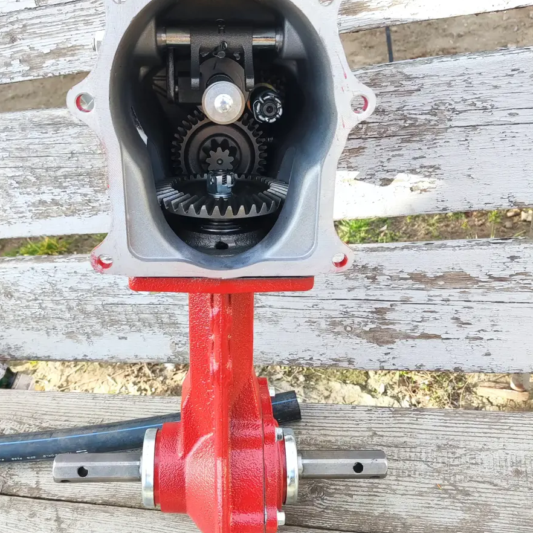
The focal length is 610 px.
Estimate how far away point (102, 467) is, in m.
0.545
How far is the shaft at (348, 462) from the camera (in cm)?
56.3
